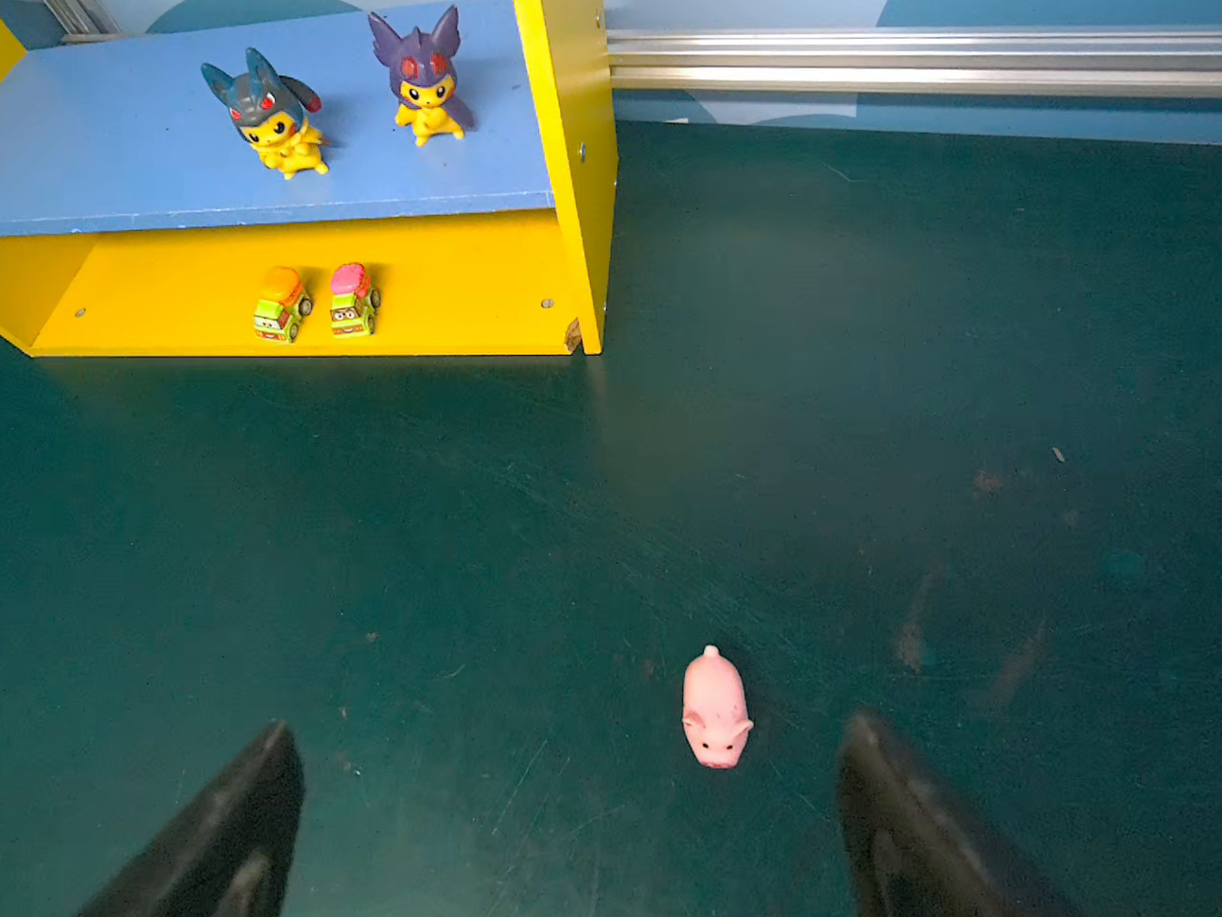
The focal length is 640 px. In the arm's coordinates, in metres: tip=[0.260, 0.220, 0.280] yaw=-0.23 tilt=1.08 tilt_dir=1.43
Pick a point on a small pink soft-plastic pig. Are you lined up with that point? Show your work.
Small pink soft-plastic pig: pixel (714, 721)
Spot straight below the gripper: (647, 845)
Offset right in the picture ≈ 0.038 m
Offset up in the picture ≈ 0.047 m
Picture right, in the arm's axes = (cos(yaw), sin(yaw)) = (cos(-0.23), sin(-0.23)) = (0.974, -0.228)
Picture up, in the arm's axes = (-sin(yaw), cos(yaw)) = (0.228, 0.974)
Move = offset right × picture right + offset up × picture up = 0.038 × (0.974, -0.228) + 0.047 × (0.228, 0.974) = (0.048, 0.037) m
Target = tip + move = (0.260, 0.220) + (0.048, 0.037) = (0.308, 0.257) m
Length of the move = √(0.048² + 0.037²) = 0.061 m
Lined up (within 0.02 m)? 0.061 ≥ 0.02, so no
